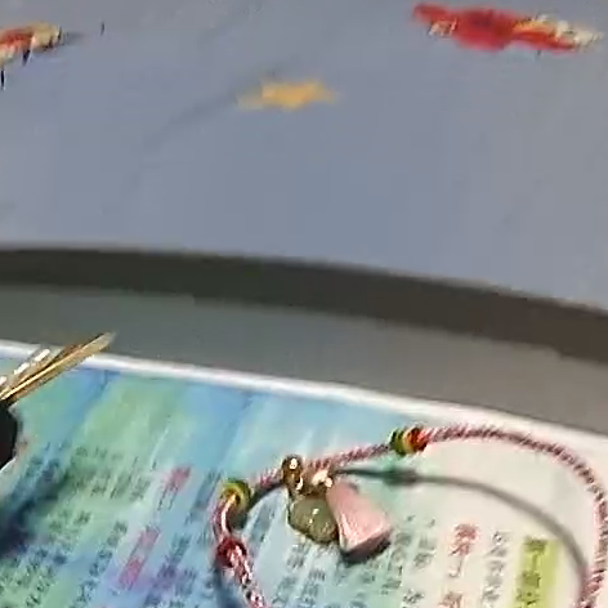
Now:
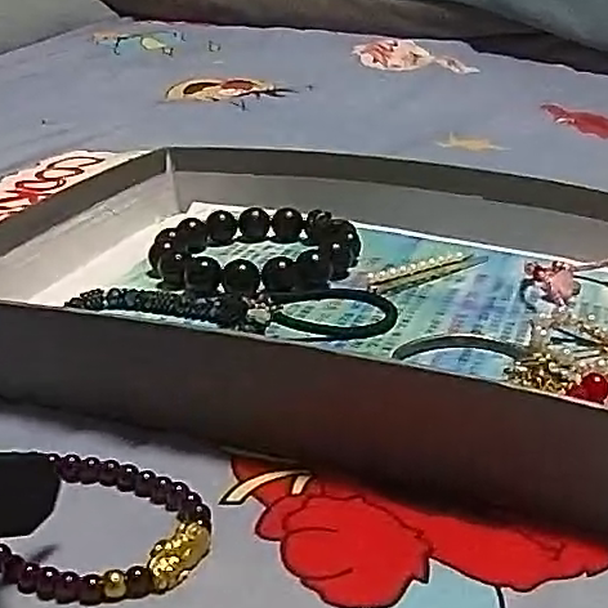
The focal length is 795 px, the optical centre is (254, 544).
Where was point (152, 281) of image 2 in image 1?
out of view
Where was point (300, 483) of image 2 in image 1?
out of view
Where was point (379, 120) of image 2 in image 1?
[170, 72]
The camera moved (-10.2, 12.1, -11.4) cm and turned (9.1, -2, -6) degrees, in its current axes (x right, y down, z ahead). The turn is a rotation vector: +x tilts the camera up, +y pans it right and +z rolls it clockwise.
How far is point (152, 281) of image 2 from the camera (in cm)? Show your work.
In image 1: out of view, so can't triangulate
Depth by eye ≈ 30.7 cm
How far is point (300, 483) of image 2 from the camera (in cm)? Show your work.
In image 1: out of view, so can't triangulate
Depth by eye ≈ 19.8 cm
